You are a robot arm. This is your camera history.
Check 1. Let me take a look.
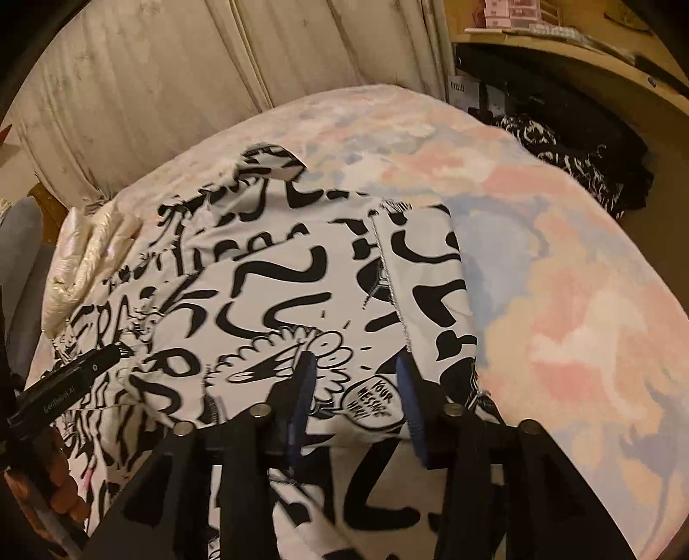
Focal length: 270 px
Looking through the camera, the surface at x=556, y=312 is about 0.218 m away.
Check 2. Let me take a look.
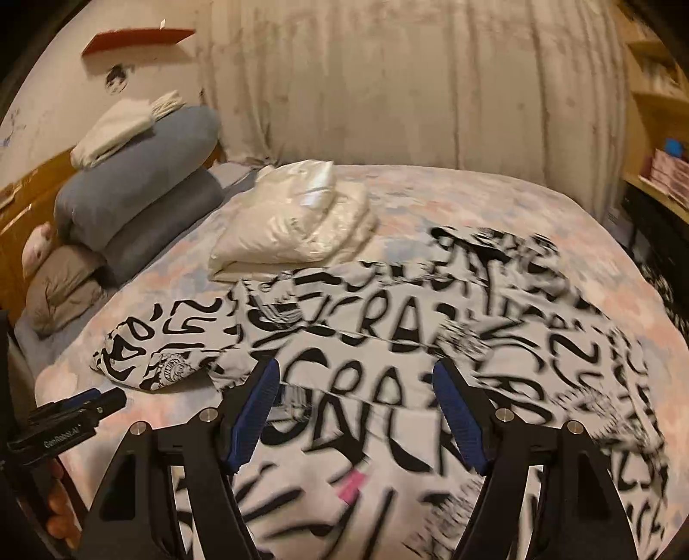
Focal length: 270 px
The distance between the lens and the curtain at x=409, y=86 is 1.107 m.
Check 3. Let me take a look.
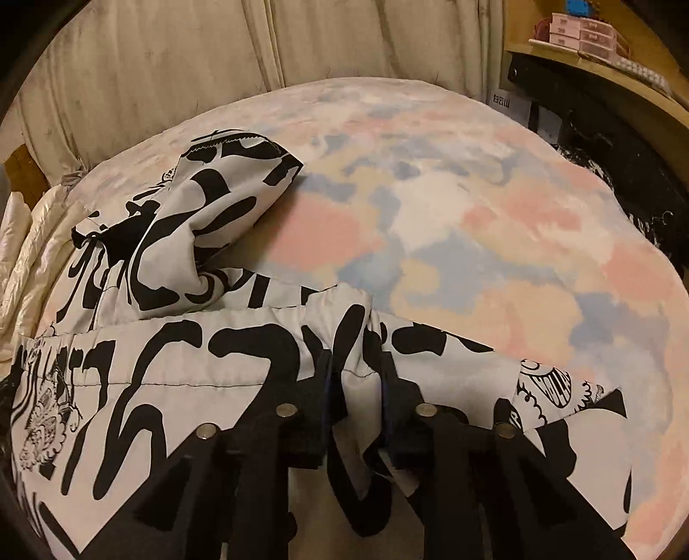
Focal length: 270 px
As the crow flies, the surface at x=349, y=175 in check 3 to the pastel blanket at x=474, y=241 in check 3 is 0.147 m.
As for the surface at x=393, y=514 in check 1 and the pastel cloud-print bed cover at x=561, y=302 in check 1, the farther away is the pastel cloud-print bed cover at x=561, y=302 in check 1.
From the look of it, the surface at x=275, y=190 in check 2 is 0.651 m from the camera.
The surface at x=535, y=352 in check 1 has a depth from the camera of 0.201 m.
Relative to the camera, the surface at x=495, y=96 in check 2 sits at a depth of 0.981 m.
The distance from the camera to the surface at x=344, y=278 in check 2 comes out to 0.540 m.
